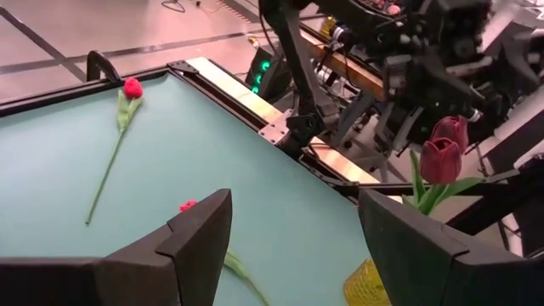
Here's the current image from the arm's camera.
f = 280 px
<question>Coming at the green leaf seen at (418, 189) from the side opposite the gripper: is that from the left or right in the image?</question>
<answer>right</answer>
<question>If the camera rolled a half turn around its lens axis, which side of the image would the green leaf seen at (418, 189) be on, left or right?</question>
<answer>left</answer>
